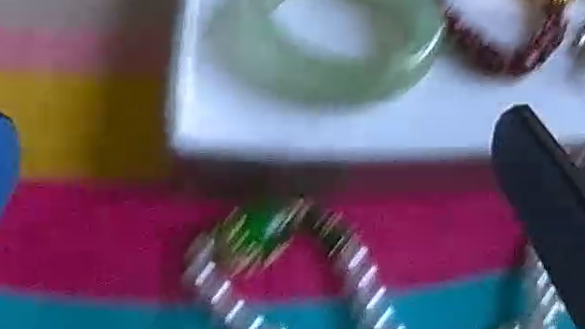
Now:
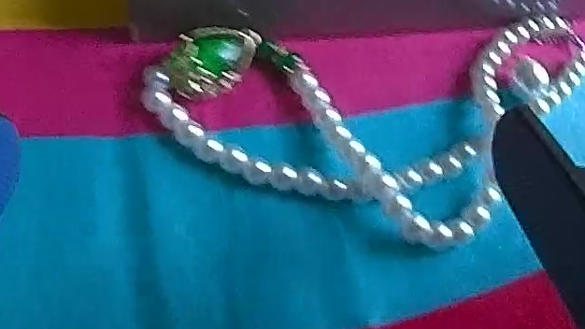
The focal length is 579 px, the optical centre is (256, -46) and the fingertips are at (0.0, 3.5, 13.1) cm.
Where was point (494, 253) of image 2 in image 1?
out of view
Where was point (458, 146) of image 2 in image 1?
[506, 326]
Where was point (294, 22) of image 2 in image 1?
[349, 183]
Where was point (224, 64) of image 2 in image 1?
[270, 236]
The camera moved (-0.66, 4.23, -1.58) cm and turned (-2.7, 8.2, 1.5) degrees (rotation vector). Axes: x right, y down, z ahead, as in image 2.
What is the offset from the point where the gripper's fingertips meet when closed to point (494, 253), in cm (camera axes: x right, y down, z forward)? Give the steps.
In image 1: out of view, so can't triangulate
Depth ≈ 13.5 cm
Right of the camera ≈ 6.6 cm
Down from the camera ≈ 8.3 cm
From the fingertips = (right, down, depth) - fingertips = (6.6, 8.3, 13.5) - (0.0, 3.5, 13.1) = (6.6, 4.8, 0.4) cm
Between the fingers? no
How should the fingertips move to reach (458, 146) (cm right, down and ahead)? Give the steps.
In image 1: (506, 326)
Lens distortion: too large to triangulate
Depth ≈ 15.9 cm
Right of the camera ≈ 6.0 cm
Down from the camera ≈ 5.8 cm
From the fingertips = (right, down, depth) - fingertips = (6.0, 5.8, 15.9) - (0.0, 3.5, 13.1) = (6.0, 2.3, 2.8) cm
Between the fingers? no
